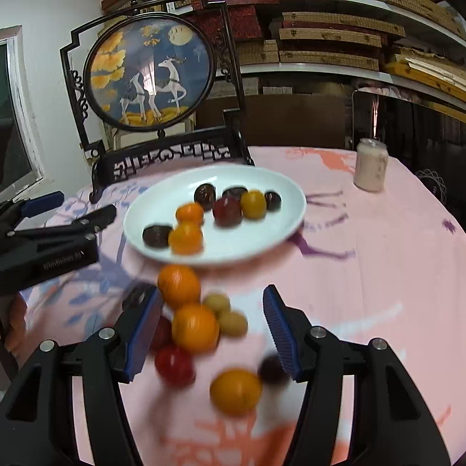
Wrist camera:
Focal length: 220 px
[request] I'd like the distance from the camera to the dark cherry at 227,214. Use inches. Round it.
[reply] 11 in
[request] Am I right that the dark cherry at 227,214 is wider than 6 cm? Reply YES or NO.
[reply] NO
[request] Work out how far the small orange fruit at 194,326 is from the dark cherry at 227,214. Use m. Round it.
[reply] 0.16 m
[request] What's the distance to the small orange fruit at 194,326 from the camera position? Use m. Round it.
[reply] 0.15 m
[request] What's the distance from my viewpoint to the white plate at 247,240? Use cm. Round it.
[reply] 27 cm
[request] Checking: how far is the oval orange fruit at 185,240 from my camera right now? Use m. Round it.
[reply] 0.24 m
